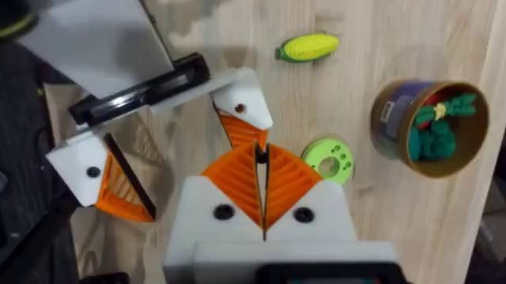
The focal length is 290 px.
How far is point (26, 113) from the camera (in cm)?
114.4
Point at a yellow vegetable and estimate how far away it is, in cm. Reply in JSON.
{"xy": [308, 47], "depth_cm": 39.4}
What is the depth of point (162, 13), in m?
0.37
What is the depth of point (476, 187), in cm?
58.1
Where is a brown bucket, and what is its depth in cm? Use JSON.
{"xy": [395, 106], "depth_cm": 42.1}
